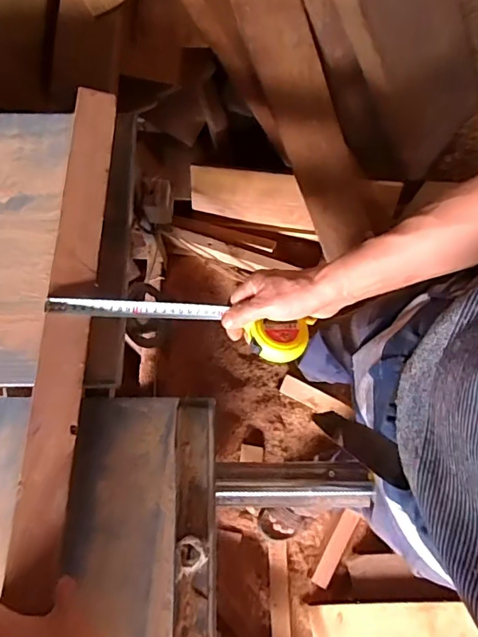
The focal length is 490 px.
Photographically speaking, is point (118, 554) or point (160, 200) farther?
point (160, 200)

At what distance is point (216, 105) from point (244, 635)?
4.388 feet

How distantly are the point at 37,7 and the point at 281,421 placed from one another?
1090mm

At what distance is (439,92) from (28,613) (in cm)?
147.0

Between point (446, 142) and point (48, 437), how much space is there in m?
1.290

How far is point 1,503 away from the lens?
1.965 ft

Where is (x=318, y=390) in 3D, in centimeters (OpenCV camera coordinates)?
(20.1, 17.7, 129.5)

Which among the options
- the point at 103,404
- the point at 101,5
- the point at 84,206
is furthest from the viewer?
the point at 101,5

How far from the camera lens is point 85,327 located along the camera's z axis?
0.529m

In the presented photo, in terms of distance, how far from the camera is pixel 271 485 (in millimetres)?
651

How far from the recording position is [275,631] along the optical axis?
1.191 meters

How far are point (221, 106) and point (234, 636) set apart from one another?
1.330 m

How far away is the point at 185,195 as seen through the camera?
142.3cm

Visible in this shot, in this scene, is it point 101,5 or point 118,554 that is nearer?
point 118,554

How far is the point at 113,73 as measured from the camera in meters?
1.032

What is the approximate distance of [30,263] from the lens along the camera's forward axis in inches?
25.42

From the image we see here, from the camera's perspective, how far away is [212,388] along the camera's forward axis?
52.71 inches

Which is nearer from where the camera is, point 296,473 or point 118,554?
point 118,554

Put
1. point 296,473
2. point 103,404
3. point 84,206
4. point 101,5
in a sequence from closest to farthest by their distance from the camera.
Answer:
point 84,206, point 103,404, point 296,473, point 101,5

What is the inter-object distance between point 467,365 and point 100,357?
0.423 meters

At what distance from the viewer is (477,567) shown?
12.46 inches

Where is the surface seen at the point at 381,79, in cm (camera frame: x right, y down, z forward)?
(35.7, -61.2, 118.7)

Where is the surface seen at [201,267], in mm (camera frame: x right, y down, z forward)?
(-113, -154, 1373)
